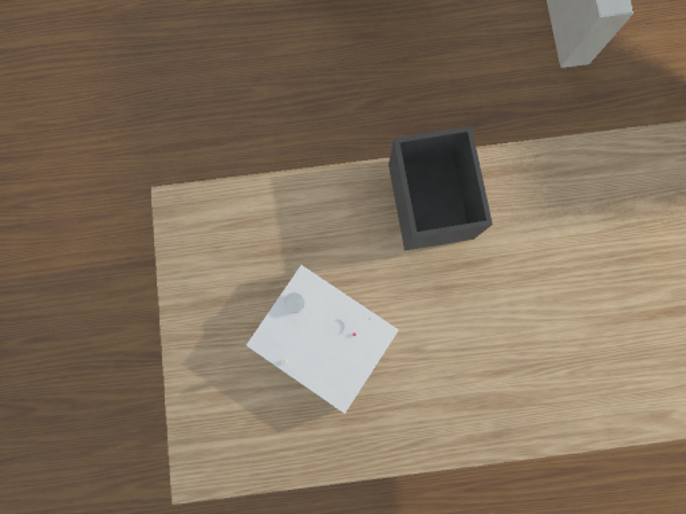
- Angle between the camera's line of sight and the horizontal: 81°
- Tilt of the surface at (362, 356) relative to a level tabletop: 0°
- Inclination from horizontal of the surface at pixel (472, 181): 89°
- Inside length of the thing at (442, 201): 15 centimeters
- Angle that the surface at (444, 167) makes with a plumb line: 90°
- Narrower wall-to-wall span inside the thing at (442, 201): 11 centimeters
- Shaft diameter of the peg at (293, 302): 3 centimeters
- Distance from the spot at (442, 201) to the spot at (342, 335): 30 centimeters
